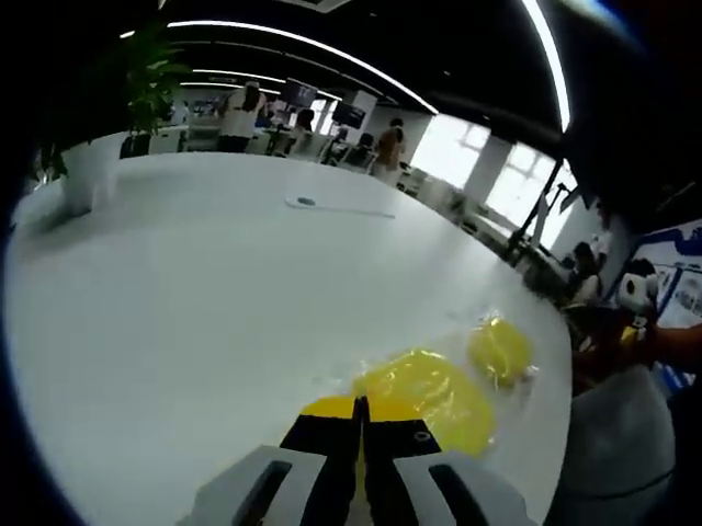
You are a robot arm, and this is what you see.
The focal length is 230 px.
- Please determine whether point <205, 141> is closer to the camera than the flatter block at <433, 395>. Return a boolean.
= False
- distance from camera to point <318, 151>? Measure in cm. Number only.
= 235.1
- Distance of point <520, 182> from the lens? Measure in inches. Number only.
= 135.1
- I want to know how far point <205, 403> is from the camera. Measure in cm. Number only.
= 10.4
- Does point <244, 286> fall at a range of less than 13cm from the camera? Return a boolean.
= False
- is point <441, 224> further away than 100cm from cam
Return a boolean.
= False
